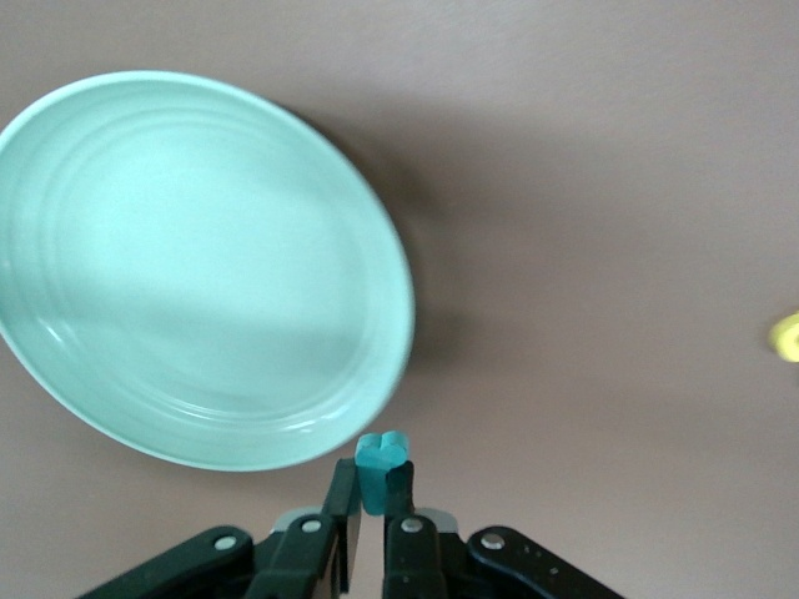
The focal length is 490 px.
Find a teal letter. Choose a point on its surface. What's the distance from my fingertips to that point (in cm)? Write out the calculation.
Where the fingertips would meet: at (373, 487), depth ≈ 16.4 cm
Teal letter: at (381, 466), depth ≈ 15.1 cm
Forward = object depth − fingertip depth = 15.1 − 16.4 = -1.3 cm
Right of the fingertips ≈ 0.3 cm
Down from the fingertips ≈ -1.2 cm
Distance = √(forward² + right² + down²) = √((-1.3)² + 0.3² + (-1.2)²) = 1.8 cm
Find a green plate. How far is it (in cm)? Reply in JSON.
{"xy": [189, 267], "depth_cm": 23.5}
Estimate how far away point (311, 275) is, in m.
0.23
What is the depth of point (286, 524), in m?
0.13
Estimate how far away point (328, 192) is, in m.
0.21
